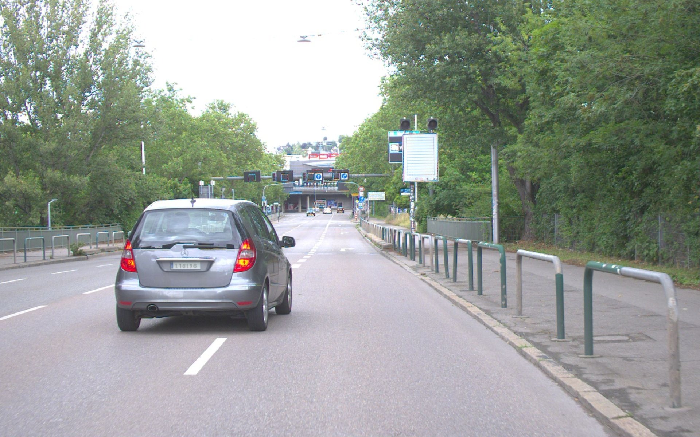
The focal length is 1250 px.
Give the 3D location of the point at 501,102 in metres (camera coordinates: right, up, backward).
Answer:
(5.71, 4.13, -46.44)

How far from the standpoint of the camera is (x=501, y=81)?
1732 inches

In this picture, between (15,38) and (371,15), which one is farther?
(15,38)

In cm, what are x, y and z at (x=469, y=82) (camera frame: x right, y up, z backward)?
(430, 463, -4405)

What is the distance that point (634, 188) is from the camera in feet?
102

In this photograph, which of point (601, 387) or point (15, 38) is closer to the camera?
point (601, 387)

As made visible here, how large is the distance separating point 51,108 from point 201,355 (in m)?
69.8

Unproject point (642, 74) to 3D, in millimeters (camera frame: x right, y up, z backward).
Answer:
(6477, 3043, -27405)

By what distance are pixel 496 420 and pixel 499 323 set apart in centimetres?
686

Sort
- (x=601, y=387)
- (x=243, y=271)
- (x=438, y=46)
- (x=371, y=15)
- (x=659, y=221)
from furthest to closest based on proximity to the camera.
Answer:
(x=371, y=15) > (x=438, y=46) > (x=659, y=221) > (x=243, y=271) > (x=601, y=387)

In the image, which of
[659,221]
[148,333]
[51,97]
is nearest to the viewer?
[148,333]

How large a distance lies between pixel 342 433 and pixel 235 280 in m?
5.49

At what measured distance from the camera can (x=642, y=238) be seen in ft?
106

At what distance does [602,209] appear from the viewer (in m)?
36.9

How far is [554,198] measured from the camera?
47387mm

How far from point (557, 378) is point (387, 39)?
41334mm

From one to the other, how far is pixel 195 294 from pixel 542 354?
151 inches

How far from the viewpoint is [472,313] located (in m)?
17.6

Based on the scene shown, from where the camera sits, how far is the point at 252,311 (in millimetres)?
13584

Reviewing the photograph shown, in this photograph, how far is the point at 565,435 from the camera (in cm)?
825

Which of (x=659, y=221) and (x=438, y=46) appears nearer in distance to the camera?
(x=659, y=221)

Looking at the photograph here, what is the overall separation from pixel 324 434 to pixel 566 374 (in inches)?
128

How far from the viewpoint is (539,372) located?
1121 centimetres
